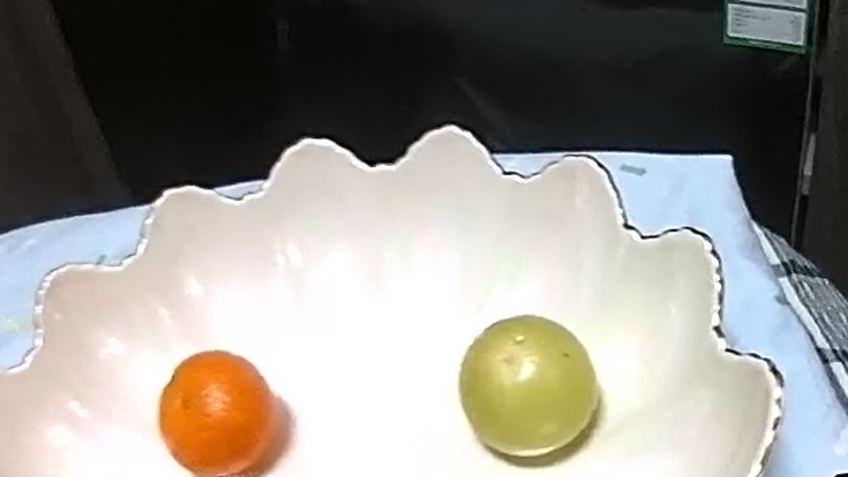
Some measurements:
If the robot picked up the green round fruit at (529, 404), would it need to carry it left or right to reach the tangerine?
=> left
Can you confirm whether the green round fruit at (529, 404) is wider than 3 cm? Yes or no?
=> yes
